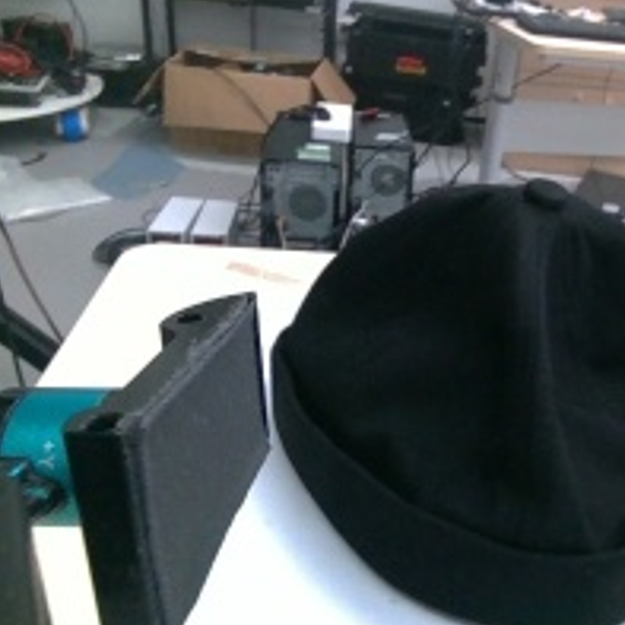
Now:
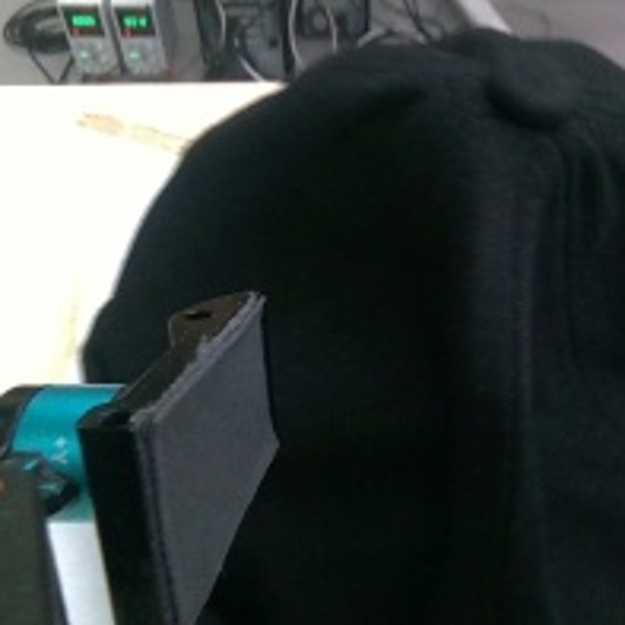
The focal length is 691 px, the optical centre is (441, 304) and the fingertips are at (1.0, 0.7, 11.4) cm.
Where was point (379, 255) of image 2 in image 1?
[464, 278]
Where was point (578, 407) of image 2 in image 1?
[574, 384]
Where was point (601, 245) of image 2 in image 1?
[582, 281]
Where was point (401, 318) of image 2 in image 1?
[475, 312]
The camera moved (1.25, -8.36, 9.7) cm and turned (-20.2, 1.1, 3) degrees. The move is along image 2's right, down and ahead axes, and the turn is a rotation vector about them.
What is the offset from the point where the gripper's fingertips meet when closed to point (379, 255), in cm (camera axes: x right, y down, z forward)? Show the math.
Match in image 1: (464, 278)
Lens distortion: small
Without the rotation = (464, 278) rotated by (20.2, -1.1, -3) degrees = (444, 19)
Shift in y = 19 - 255 = -236 px
Pixels from centre = 19 - 304 = -285 px
Depth = (focal length * move down - pixels from centre * move ahead) / shift = (691 * (-8.36) - (-285) * 9.7) / (-236) = (-5776.76 - (-2764.5)) / (-236) = -3012.26 / (-236) = 12.8 cm
Right of the camera = (x - centre x) * depth / focal length = (379 - 441) * 12.8 / 691 = -1.1 cm
Down from the camera = (y - centre y) * depth / focal length = (255 - 304) * 12.8 / 691 = -0.9 cm
From the fingertips = (right, down, depth) - fingertips = (-1.1, -0.9, 12.8) - (1.0, 0.7, 11.4) = (-2.1, -1.6, 1.4) cm
Would the fingertips close on that exact spot? no
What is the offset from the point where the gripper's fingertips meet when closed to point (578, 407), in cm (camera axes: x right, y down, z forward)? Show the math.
Match in image 1: (574, 384)
Lens distortion: small
Without the rotation = (574, 384) rotated by (20.2, -1.1, -3) degrees = (561, 130)
Shift in y = 130 - 407 = -277 px
Pixels from centre = 130 - 304 = -174 px
Depth = (focal length * move down - pixels from centre * move ahead) / shift = (691 * (-8.36) - (-174) * 9.7) / (-277) = (-5776.76 - (-1687.8)) / (-277) = -4088.96 / (-277) = 14.8 cm
Right of the camera = (x - centre x) * depth / focal length = (578 - 441) * 14.8 / 691 = 2.9 cm
Down from the camera = (y - centre y) * depth / focal length = (407 - 304) * 14.8 / 691 = 2.2 cm
From the fingertips = (right, down, depth) - fingertips = (2.9, 2.2, 14.8) - (1.0, 0.7, 11.4) = (1.9, 1.5, 3.4) cm
Would the fingertips close on that exact spot? no
